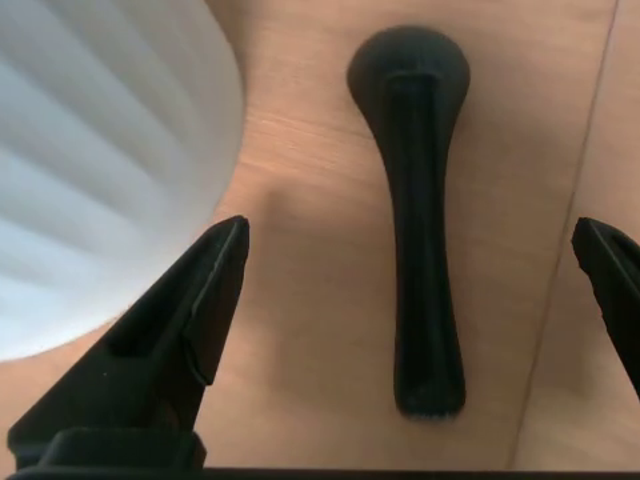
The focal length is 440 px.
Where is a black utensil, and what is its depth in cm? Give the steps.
Pixel: (411, 212)
Edge pixels: (401, 27), (458, 411)
Apparent size = √((458 - 401)² + (411 - 27)²) = 388 px
True size ≈ 14.2 cm
Distance from the camera = focal length × true size / apparent size = 440 × 14.2 / 388 = 16.1 cm
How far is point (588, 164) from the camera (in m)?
0.166
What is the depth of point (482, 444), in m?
0.136
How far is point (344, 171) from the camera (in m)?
0.168
